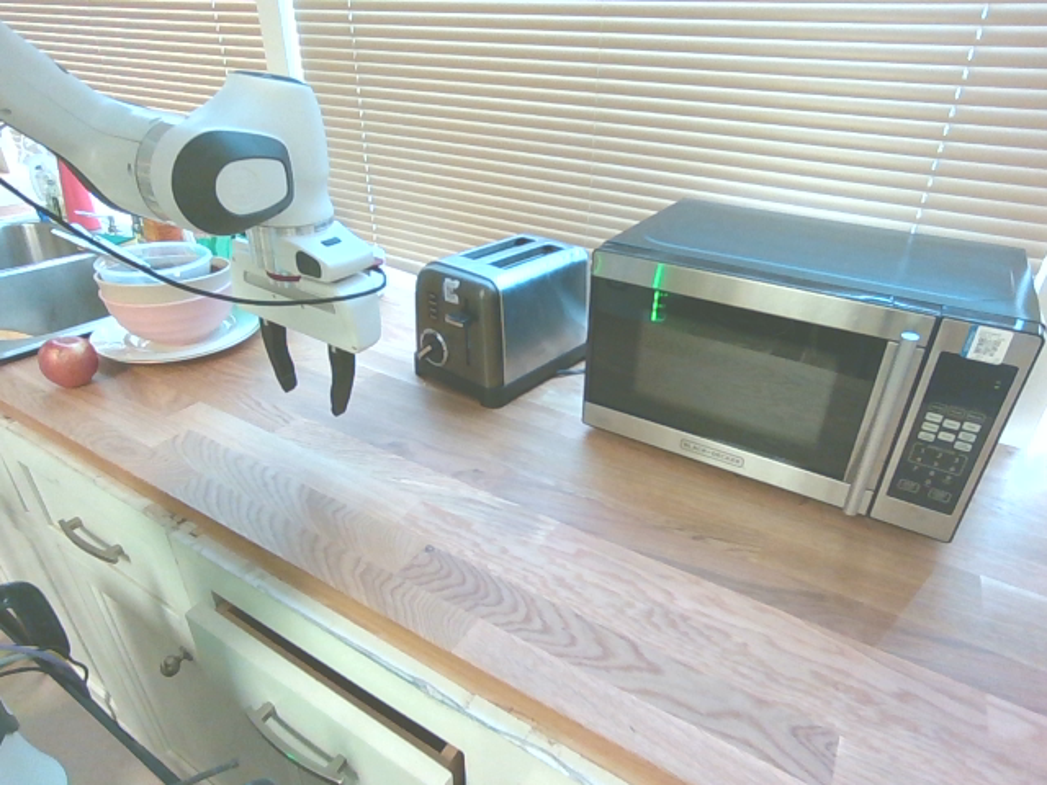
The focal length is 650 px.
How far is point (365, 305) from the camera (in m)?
0.650
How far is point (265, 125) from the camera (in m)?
0.561
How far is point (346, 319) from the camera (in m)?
0.643
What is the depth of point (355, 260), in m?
0.635
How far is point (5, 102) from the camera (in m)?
0.482
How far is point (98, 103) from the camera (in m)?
0.546
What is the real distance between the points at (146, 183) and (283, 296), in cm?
18.1
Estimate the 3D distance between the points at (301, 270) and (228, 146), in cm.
13.6
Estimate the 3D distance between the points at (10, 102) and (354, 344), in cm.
31.9
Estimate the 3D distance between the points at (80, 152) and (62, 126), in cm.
2.5
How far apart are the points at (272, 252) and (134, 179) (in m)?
0.129
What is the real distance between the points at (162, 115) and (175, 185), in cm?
8.3
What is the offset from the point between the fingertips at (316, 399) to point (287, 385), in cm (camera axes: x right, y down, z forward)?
-3.8, -1.7, 0.8
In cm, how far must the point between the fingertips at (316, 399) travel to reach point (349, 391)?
5.8
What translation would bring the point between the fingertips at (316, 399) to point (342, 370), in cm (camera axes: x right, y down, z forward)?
4.8, -3.3, -6.1
